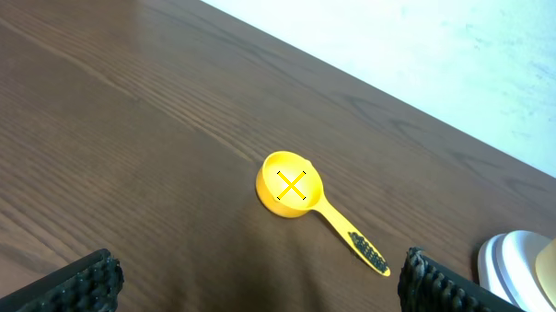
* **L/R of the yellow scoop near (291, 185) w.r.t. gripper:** Right.
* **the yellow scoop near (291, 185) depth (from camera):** 0.301 meters.
